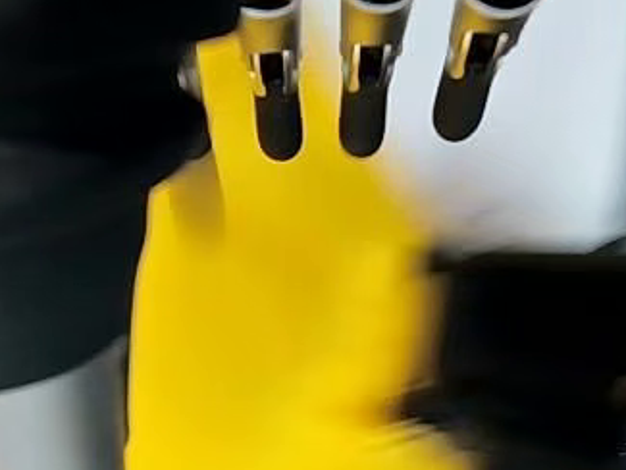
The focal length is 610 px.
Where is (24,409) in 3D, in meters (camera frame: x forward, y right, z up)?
(0.059, -0.030, -0.018)

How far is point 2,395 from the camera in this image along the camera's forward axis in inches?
2.27

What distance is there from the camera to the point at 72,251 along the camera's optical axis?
0.06m

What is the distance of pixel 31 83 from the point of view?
2.01 inches

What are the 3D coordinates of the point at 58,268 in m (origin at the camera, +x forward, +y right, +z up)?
(0.059, -0.025, -0.003)

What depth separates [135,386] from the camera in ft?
0.93

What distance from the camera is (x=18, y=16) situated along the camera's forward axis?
48mm

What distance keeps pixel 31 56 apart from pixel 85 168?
0.01 m

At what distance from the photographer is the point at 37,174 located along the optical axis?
2.09 inches

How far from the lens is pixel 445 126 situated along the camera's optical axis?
0.16 m

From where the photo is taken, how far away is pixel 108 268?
0.06 m

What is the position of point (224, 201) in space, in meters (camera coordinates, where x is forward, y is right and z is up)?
(0.325, -0.047, 0.019)

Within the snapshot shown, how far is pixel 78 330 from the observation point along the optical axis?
0.205 feet
